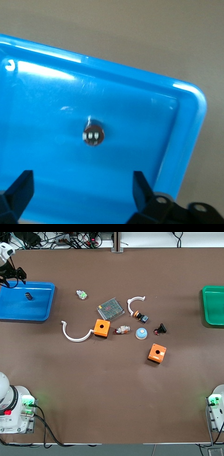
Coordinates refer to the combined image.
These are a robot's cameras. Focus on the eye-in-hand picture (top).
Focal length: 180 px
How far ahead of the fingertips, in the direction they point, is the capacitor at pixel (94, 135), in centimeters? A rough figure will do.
9 cm

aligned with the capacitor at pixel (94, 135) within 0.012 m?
No

